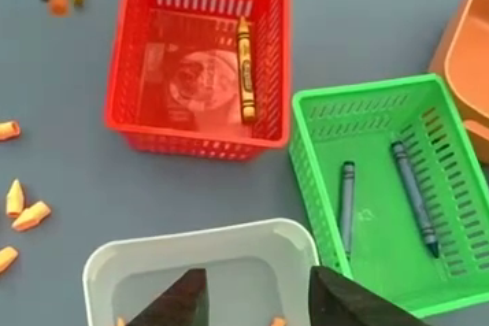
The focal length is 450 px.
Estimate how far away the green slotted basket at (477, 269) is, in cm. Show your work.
Actual size ≈ 15.0 cm
Edges: (368, 83), (434, 314)
Size in pixels = √((434 - 368)² + (314 - 83)²) = 240 px
Distance = focal length · actual size / size in pixels = 450 · 15.0 / 240 = 28.1 cm
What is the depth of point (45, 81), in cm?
32.6
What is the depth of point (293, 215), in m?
0.32
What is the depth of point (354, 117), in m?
0.32
